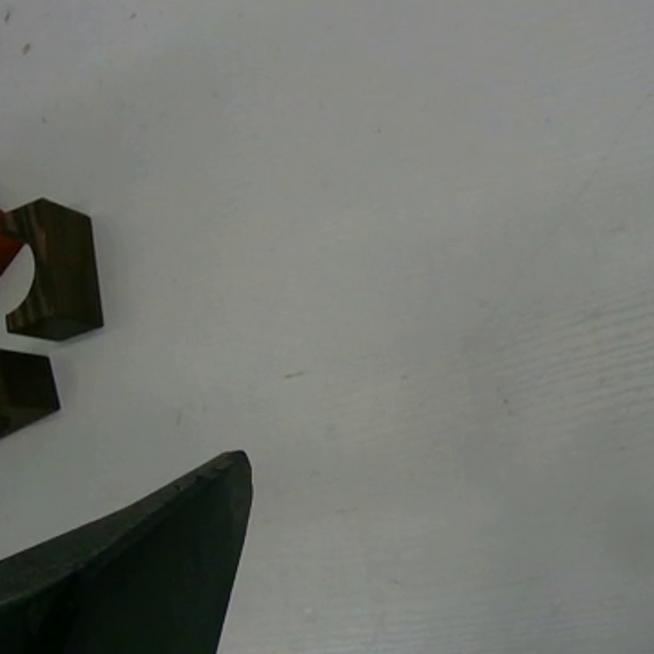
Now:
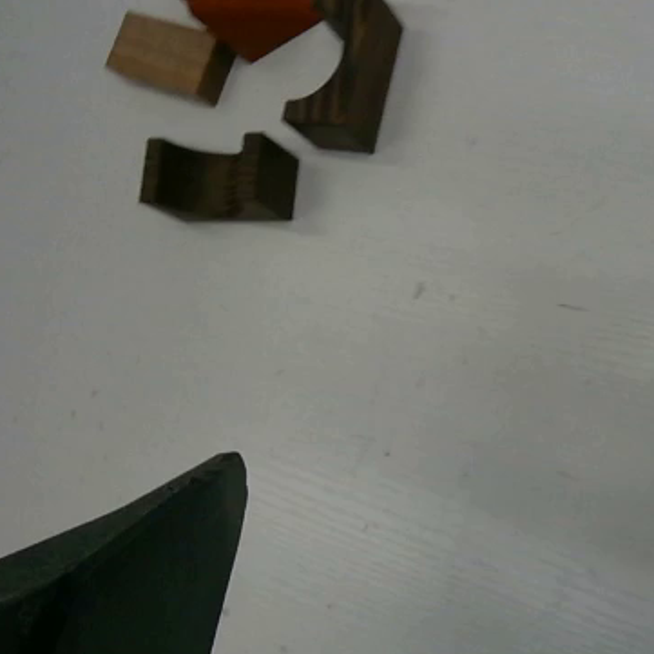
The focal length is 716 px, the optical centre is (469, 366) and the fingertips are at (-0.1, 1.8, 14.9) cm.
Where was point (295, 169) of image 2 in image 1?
[48, 365]
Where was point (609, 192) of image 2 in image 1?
[287, 273]
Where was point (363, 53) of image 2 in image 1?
[52, 252]
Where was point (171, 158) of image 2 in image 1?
out of view
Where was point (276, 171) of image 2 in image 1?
[26, 374]
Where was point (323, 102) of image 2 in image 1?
[34, 304]
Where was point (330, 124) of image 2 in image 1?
[47, 318]
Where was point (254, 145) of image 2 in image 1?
out of view
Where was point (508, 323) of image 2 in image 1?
[254, 411]
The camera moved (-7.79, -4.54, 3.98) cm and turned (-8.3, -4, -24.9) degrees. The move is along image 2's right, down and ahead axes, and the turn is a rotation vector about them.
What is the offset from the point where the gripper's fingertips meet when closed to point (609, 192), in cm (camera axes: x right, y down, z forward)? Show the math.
In image 1: (287, 273)
Lens distortion: small
With the camera's turn undone = (287, 273) rotated by (8.3, 4, 24.9) degrees = (412, 110)
Parallax in x = 412 - 609 = -197 px
Pixels from centre = 412 - 469 = -57 px
Depth = (focal length × move right - pixels from centre × move ahead) / parallax = (716 × (-7.79) - (-57) × 3.98) / (-197) = (-5577.64 - (-226.86)) / (-197) = -5350.78 / (-197) = 27.2 cm
Right of the camera = (x - centre x) × depth / focal length = (609 - 469) × 27.2 / 716 = 5.3 cm
Down from the camera = (y - centre y) × depth / focal length = (192 - 366) × 27.2 / 716 = -6.6 cm
From the fingertips = (right, down, depth) - fingertips = (5.3, -6.6, 27.2) - (-0.1, 1.8, 14.9) = (5.4, -8.4, 12.3) cm
If I closed now, would that point be between the fingertips? no
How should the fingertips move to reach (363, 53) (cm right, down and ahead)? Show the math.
In image 1: (52, 252)
Lens distortion: small
With the camera's turn undone = (52, 252) rotated by (8.3, 4, 24.9) degrees = (205, -9)
Parallax in x = 205 - 363 = -158 px
Pixels from centre = 205 - 469 = -264 px
Depth = (focal length × move right - pixels from centre × move ahead) / parallax = (716 × (-7.79) - (-264) × 3.98) / (-158) = (-5577.64 - (-1050.72)) / (-158) = -4526.92 / (-158) = 28.7 cm
Right of the camera ≈ -4.3 cm
Down from the camera ≈ -12.7 cm
From the fingertips = (right, down, depth) - fingertips = (-4.3, -12.7, 28.7) - (-0.1, 1.8, 14.9) = (-4.2, -14.5, 13.8) cm
If I closed now, would that point be between the fingertips? no
